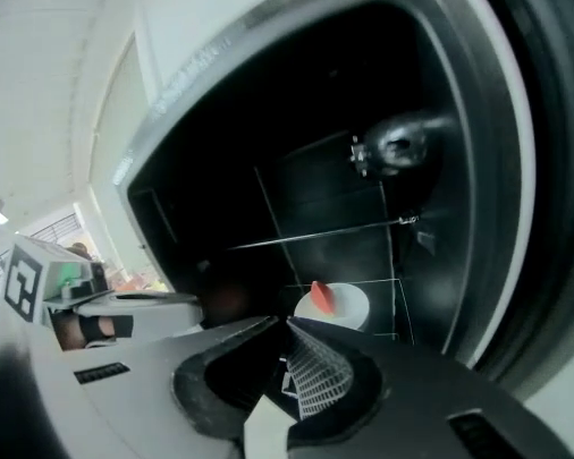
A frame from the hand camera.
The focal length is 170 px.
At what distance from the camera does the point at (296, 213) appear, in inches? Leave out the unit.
17.2
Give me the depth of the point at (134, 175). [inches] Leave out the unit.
6.0
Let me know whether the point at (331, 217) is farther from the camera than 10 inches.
yes
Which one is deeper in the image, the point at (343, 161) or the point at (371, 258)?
point at (371, 258)
